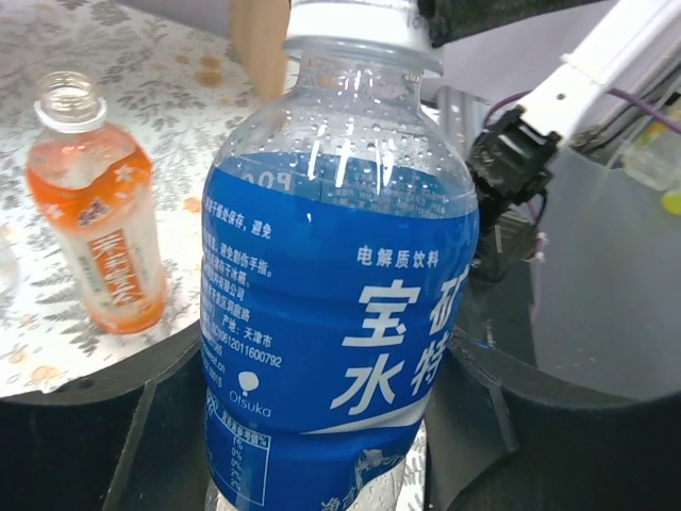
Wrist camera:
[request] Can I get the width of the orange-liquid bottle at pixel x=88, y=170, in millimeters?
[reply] Looks like 64 millimeters.
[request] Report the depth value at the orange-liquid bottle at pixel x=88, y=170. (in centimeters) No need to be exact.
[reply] It's about 22 centimeters away.
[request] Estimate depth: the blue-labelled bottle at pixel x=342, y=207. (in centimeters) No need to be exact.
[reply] 7 centimeters.
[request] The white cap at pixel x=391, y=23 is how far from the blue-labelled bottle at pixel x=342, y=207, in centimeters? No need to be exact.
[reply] Best guess: 3 centimeters.
